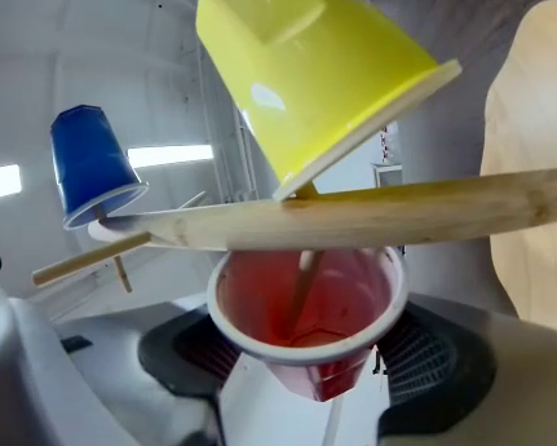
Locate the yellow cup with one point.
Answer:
(299,67)

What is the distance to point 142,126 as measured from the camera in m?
2.35

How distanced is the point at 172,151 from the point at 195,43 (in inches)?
110.27

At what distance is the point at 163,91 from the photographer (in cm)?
253.1

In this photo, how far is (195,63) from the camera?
2.92 metres

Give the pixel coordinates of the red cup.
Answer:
(309, 313)

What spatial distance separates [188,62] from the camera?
278.0 cm

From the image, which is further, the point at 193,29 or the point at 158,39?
the point at 193,29

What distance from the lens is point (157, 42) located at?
7.114ft

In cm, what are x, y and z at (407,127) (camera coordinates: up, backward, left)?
(16.8, -27.4, -22.9)

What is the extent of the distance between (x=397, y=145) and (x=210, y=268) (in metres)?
3.52

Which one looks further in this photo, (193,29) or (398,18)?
(193,29)

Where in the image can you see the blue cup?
(92, 164)

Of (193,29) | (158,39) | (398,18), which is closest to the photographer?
(398,18)

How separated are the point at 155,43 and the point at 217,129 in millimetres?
1851

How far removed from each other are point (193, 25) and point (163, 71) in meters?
1.40

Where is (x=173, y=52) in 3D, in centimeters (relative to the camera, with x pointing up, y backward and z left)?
(281.9, -248.5, 195.4)

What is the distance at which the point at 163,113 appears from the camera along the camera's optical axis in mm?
2604

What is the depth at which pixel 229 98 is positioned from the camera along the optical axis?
3.18 m

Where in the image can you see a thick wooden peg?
(378, 213)

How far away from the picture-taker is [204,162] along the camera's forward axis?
336.5 cm
